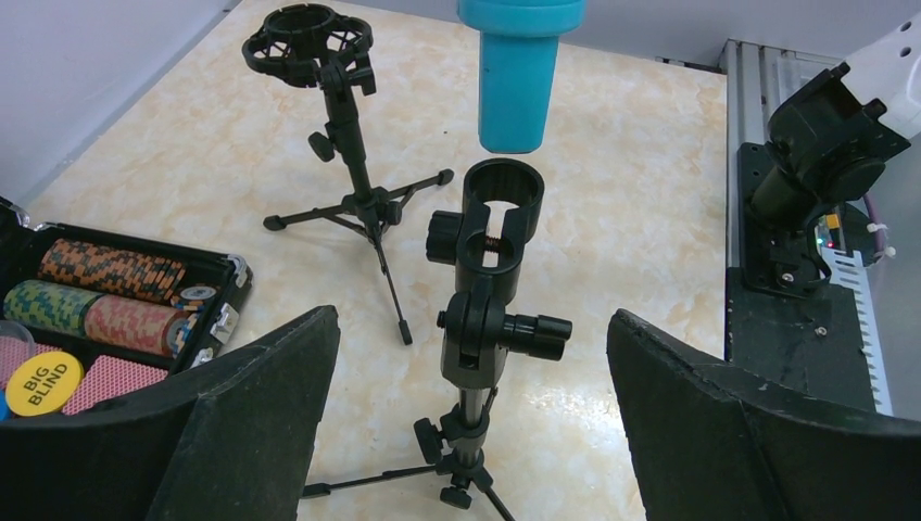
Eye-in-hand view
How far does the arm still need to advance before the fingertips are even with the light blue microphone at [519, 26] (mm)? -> 30 mm
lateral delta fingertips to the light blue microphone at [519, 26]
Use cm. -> Right 1.2 cm
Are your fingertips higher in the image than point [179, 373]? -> Yes
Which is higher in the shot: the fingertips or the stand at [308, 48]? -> The stand at [308, 48]
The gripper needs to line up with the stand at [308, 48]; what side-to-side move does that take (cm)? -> Left 11.8 cm
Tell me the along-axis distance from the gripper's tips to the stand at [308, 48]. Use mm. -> 260 mm
